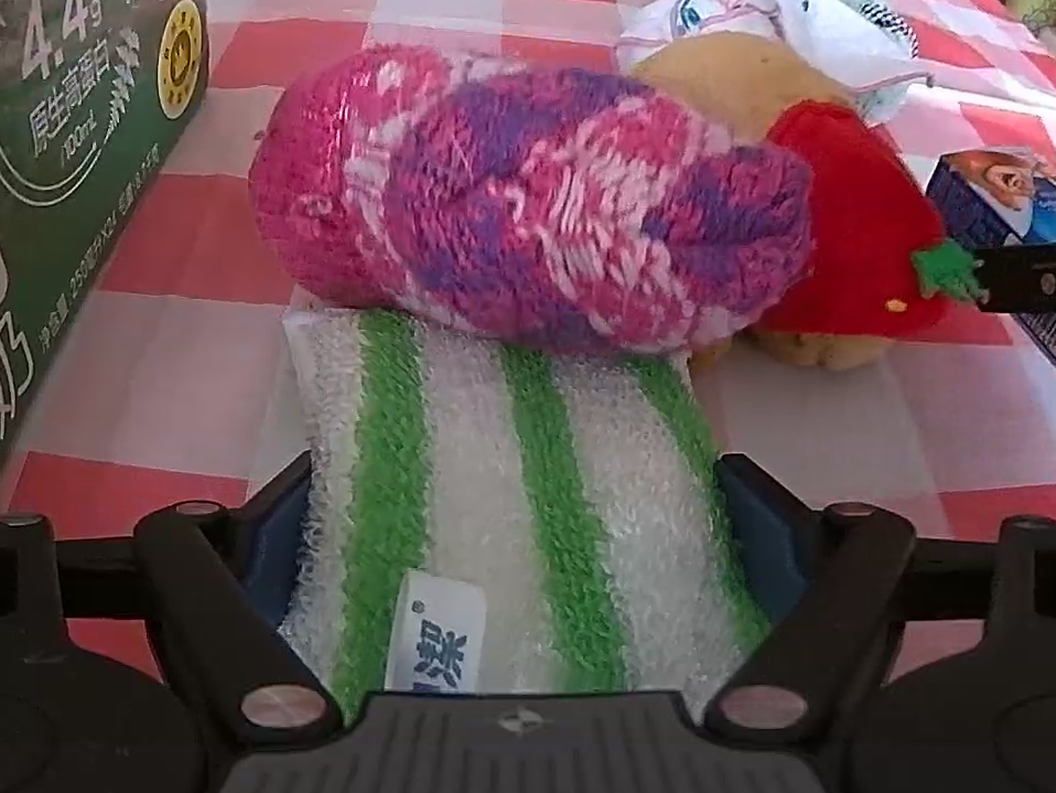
the pink plush at (562, 211) est. width: 2 in
Distance (the pink plush at (562, 211), the green-striped white towel at (557, 484)): 2 in
camera depth of the pink plush at (562, 211): 6 in
